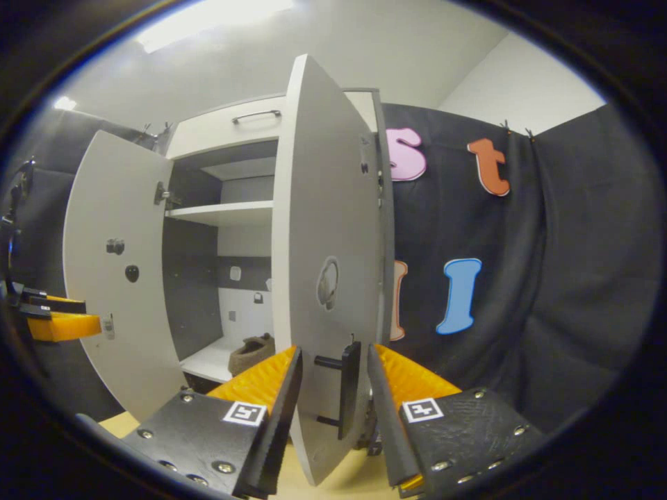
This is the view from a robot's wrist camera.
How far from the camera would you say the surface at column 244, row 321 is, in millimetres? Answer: 671 millimetres
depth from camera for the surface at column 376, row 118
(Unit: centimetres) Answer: 38.0 centimetres
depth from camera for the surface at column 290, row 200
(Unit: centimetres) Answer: 13.9 centimetres
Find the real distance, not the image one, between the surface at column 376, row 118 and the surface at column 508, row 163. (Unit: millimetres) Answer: 621 millimetres
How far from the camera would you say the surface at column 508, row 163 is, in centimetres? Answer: 60.2 centimetres
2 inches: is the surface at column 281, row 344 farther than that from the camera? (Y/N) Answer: Y
